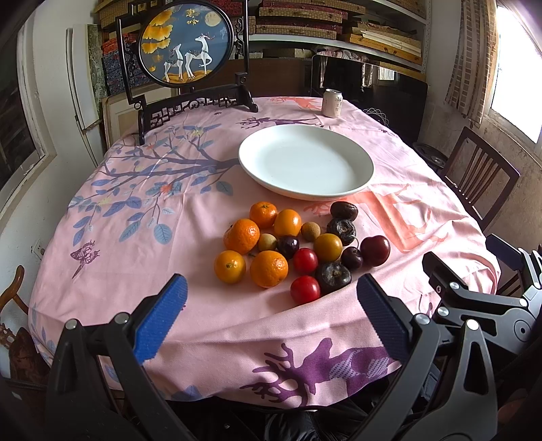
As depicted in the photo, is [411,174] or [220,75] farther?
[220,75]

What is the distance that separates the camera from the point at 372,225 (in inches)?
11.40

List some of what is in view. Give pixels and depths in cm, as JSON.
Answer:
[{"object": "plate", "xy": [307, 161], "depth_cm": 39.3}, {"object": "counter", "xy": [210, 322], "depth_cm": 18.6}]

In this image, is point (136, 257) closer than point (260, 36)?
Yes

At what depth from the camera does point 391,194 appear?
1.108 feet

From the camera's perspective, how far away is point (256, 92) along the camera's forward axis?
1.17 meters

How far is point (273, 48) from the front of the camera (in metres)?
1.11

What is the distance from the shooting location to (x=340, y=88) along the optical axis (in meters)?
1.12

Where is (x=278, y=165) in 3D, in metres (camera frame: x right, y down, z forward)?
(0.015, -0.093, 0.381)

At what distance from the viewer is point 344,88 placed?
1.12 metres

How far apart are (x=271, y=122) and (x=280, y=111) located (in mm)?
125

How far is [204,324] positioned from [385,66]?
167.2cm

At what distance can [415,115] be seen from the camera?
1193 millimetres

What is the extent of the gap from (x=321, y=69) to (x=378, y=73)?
42.0 centimetres

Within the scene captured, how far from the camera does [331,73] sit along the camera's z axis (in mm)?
1053

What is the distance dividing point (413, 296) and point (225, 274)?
220 mm

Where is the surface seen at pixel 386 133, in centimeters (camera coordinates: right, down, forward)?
(34.9, -24.8, 52.7)

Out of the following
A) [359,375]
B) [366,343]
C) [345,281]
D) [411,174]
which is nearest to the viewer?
[359,375]
